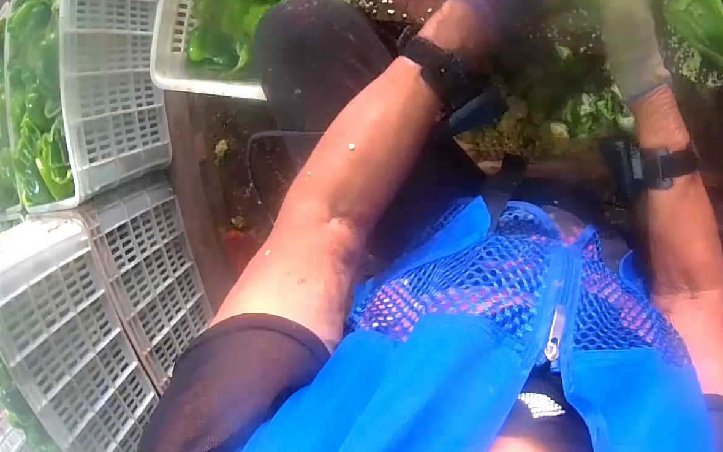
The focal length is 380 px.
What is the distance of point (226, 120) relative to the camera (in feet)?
2.711

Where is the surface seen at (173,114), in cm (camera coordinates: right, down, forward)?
(-41.4, -21.9, 71.1)

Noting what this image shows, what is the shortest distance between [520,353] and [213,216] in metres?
0.804

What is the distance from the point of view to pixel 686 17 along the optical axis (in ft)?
0.828

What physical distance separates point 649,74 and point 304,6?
0.986 feet

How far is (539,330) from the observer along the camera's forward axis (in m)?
0.193

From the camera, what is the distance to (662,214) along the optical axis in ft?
0.799

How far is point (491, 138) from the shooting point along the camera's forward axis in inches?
24.05

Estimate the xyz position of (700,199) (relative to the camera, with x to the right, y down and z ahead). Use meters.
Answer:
(0.271, -0.013, 0.213)

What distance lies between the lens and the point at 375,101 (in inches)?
11.23

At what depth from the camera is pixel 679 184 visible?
0.223 meters

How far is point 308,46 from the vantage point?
0.964 feet

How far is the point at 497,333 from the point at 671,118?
0.228 m

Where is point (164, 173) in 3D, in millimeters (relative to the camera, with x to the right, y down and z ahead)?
(-433, -97, 732)

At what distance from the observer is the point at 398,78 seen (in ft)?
0.915
